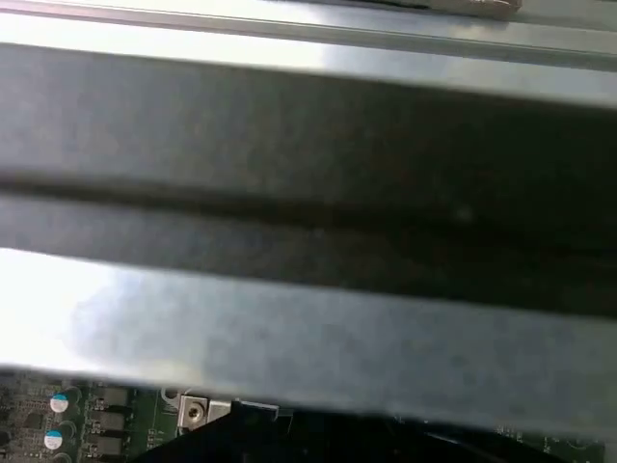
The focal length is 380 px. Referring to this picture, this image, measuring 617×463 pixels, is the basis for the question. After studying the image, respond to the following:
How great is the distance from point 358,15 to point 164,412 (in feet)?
0.73

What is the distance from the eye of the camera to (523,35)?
206 mm

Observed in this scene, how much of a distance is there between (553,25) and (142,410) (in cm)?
28.6

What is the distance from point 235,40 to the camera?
0.684ft

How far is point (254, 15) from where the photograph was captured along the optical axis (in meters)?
0.21

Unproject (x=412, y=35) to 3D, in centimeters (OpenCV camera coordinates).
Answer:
(5.7, -11.0, 20.7)

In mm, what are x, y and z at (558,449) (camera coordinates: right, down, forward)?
(111, 94, 166)

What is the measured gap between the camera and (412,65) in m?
0.21

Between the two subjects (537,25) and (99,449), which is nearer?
(99,449)

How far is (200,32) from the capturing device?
0.685 ft

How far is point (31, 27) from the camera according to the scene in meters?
0.21

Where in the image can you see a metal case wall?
[308,309]

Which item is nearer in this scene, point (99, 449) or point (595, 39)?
point (99, 449)

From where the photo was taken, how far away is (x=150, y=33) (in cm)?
20.8

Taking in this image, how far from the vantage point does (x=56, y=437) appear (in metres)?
0.16

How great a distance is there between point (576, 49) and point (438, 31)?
0.08 m
